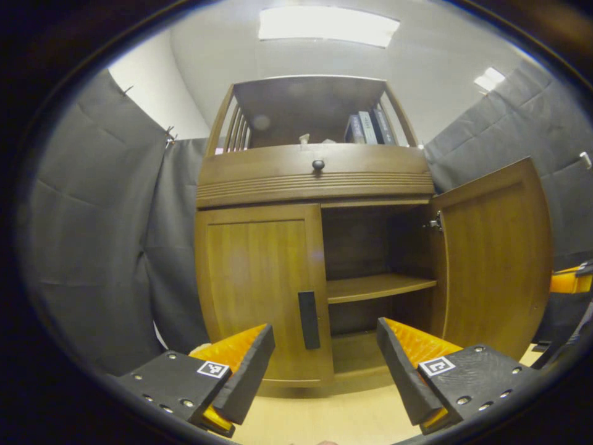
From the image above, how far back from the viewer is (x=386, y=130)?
1.034 ft

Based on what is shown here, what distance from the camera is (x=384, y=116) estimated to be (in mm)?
324

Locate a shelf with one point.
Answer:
(378, 287)

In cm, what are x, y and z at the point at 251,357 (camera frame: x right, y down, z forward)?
(-2.8, 8.3, 8.3)

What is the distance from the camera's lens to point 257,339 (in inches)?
4.20

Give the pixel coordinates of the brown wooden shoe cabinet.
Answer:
(314, 185)

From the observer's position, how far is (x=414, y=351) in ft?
0.227

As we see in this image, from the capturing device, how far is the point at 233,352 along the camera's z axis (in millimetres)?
86

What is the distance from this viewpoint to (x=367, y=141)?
0.309m

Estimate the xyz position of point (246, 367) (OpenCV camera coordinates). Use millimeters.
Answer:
(-29, 82, 73)

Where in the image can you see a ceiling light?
(328, 25)

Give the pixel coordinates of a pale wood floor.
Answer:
(323, 420)

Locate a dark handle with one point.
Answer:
(307, 321)

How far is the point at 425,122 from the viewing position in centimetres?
62.7

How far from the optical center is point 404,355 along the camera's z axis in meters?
0.068
